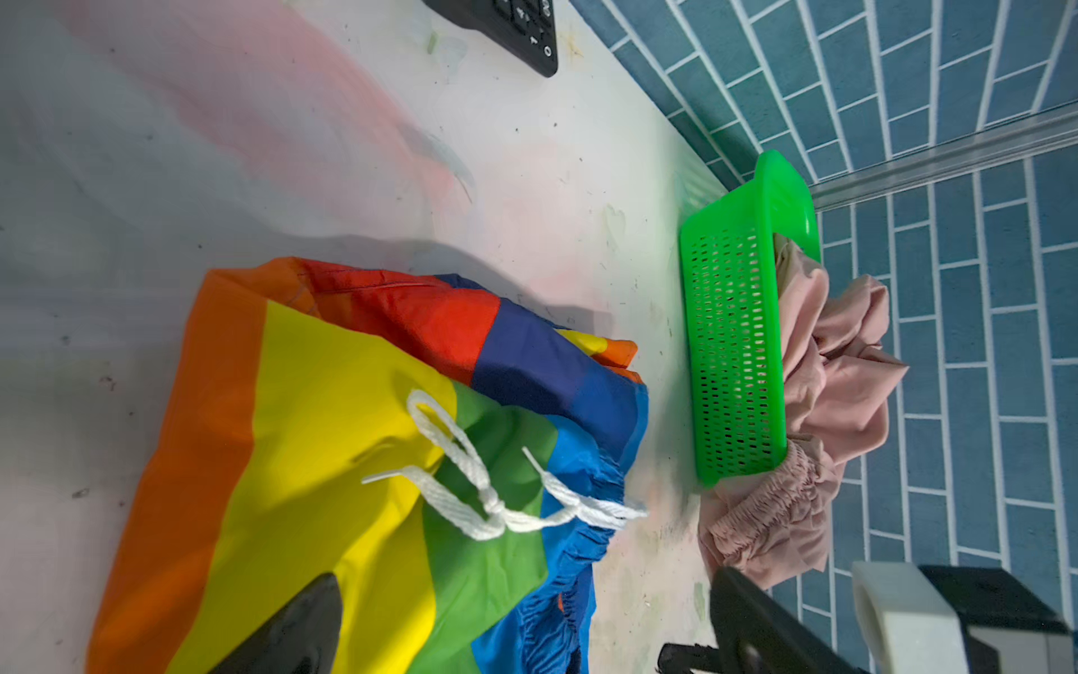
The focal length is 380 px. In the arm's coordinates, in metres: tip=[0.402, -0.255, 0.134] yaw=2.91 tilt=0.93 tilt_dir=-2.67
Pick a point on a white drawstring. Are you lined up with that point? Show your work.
White drawstring: pixel (604, 513)
Where the gripper would land if lowered vertically: (427, 540)
Gap right in the picture ≈ 0.092 m
Gap up in the picture ≈ -0.009 m (measured parallel to the ground, though from here the point appears above the landing spot)
Picture right, in the arm's axes = (cos(yaw), sin(yaw)) = (cos(2.91), sin(2.91)) = (-0.973, 0.230)
Picture up, in the arm's axes = (-sin(yaw), cos(yaw)) = (-0.230, -0.973)
Move = gap right × picture right + gap up × picture up = 0.092 × (-0.973, 0.230) + (-0.009) × (-0.230, -0.973) = (-0.087, 0.030) m
New position = tip + move = (0.402, -0.255) + (-0.087, 0.030) = (0.315, -0.225) m
Distance to move = √((-0.087)² + 0.030²) = 0.092 m
Lined up (within 0.02 m)? 0.092 ≥ 0.02, so no
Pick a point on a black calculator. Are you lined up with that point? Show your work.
Black calculator: pixel (514, 22)
Where the gripper would land if lowered vertically: (427, 540)
Gap right in the picture ≈ 0.085 m
Gap up in the picture ≈ 0.263 m
Picture right, in the arm's axes = (cos(yaw), sin(yaw)) = (cos(2.91), sin(2.91)) = (-0.973, 0.230)
Picture up, in the arm's axes = (-sin(yaw), cos(yaw)) = (-0.230, -0.973)
Move = gap right × picture right + gap up × picture up = 0.085 × (-0.973, 0.230) + 0.263 × (-0.230, -0.973) = (-0.143, -0.236) m
New position = tip + move = (0.402, -0.255) + (-0.143, -0.236) = (0.259, -0.491) m
Distance to move = √((-0.143)² + (-0.236)²) = 0.276 m
Lined up (within 0.02 m)? 0.276 ≥ 0.02, so no
